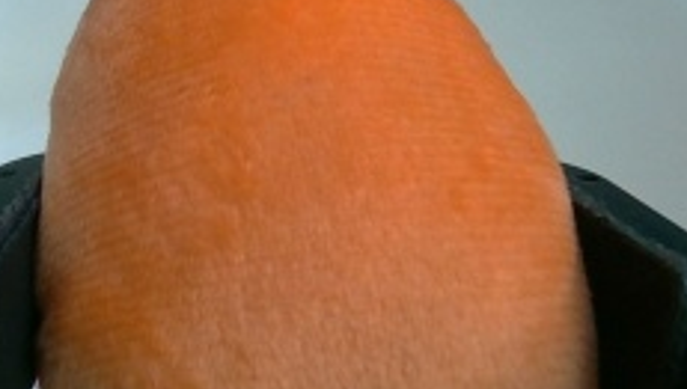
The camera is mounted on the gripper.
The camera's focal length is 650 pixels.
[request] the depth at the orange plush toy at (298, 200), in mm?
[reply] 60 millimetres
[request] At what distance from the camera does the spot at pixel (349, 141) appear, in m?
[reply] 0.062 metres
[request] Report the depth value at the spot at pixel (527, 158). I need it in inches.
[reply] 2.9 inches
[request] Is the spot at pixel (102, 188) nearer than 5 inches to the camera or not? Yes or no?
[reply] yes
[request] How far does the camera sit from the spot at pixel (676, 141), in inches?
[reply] 7.3 inches
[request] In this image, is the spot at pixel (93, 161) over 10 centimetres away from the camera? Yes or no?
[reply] no
